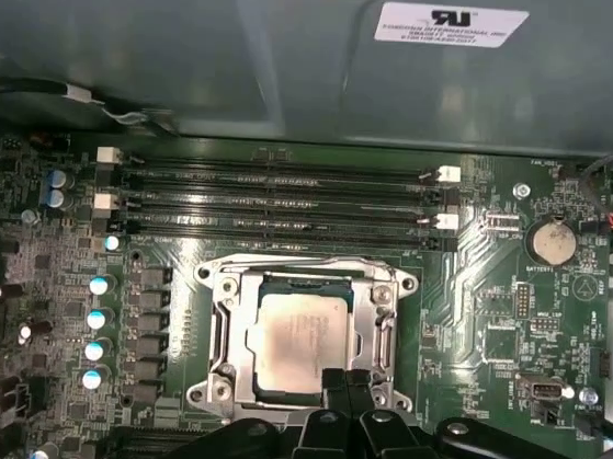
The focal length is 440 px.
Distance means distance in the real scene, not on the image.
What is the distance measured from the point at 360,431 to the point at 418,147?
0.131 metres

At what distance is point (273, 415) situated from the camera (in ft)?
0.638

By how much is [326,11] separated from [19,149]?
0.178 m

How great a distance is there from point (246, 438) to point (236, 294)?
96 millimetres

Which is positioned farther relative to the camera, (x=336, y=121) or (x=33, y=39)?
(x=336, y=121)

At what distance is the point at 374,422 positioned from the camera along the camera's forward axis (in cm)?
11.2

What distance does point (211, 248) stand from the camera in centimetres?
20.2

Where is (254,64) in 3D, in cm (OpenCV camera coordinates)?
(-1.5, -4.8, 12.4)

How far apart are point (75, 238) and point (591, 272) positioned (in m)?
0.242

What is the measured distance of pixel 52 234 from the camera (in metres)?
0.203

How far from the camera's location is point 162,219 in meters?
0.201

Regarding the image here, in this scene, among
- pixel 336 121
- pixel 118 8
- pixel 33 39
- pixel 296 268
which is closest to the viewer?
pixel 118 8

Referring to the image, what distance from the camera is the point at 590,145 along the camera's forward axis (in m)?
0.184

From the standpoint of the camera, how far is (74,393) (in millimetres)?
200

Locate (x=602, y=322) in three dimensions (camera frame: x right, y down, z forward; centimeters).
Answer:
(14.0, 4.4, 20.0)

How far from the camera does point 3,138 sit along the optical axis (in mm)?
204

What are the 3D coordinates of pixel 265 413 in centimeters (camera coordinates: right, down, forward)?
(-1.8, 8.2, 19.5)

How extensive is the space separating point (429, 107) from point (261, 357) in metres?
0.125

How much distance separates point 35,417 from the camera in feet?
0.656

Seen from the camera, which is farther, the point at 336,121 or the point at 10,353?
the point at 10,353

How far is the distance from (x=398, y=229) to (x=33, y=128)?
0.169 metres

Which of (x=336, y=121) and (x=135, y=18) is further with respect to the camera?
(x=336, y=121)

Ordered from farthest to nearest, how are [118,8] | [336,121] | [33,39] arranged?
[336,121], [33,39], [118,8]
